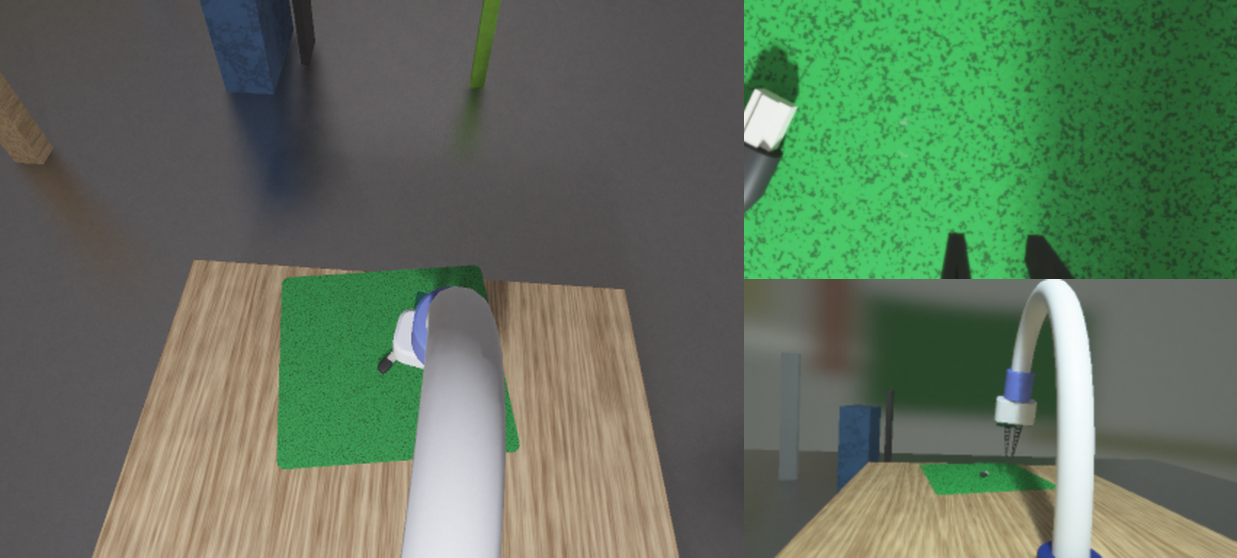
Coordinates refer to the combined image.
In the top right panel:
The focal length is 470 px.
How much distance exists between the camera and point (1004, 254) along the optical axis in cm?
15.1

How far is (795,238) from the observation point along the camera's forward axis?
14.3 cm

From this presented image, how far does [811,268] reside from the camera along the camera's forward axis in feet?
0.48

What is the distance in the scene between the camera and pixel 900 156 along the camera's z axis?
0.471ft

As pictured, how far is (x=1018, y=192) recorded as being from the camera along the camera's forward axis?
0.15 meters

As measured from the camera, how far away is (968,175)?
14.7 cm

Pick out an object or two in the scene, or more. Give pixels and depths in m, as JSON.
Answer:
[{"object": "plug", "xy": [750, 153], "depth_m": 0.126}]

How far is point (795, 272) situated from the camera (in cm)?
14.5

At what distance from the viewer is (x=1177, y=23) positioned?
0.15 meters
